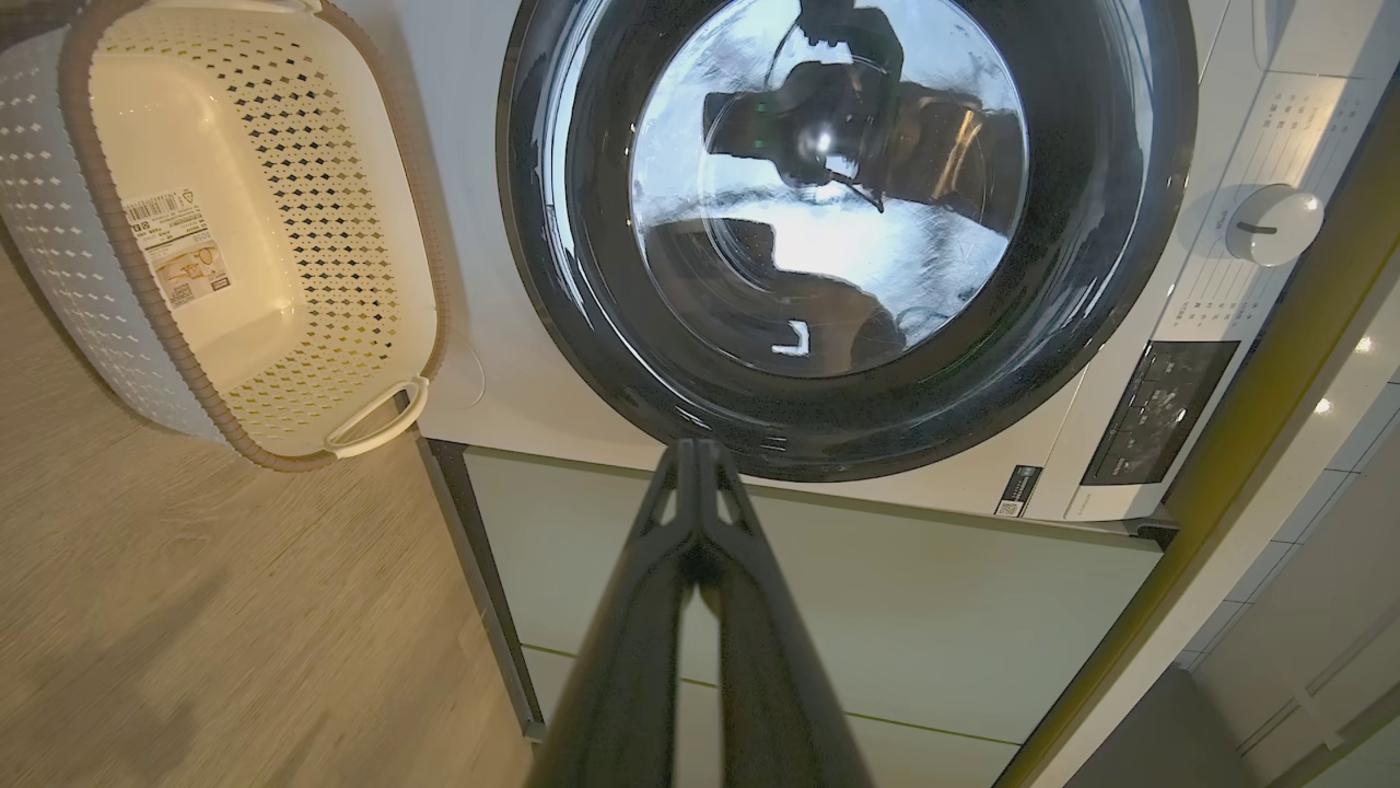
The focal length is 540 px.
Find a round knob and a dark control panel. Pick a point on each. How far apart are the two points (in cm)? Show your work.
Round knob: at (1269, 224), depth ~ 34.5 cm
Dark control panel: at (1159, 409), depth ~ 43.6 cm
Gap in the image plane ~ 13.0 cm
Depth gap = 43.6 - 34.5 = 9.1 cm
Total distance = sqrt(gap in the image plane**2 + depth gap**2) = sqrt(13.0**2 + 9.1**2) = 15.9 cm
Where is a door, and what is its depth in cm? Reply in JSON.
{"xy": [568, 273], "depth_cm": 44.8}
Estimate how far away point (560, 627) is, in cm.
79.5
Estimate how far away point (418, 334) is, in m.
0.491
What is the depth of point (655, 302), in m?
0.473
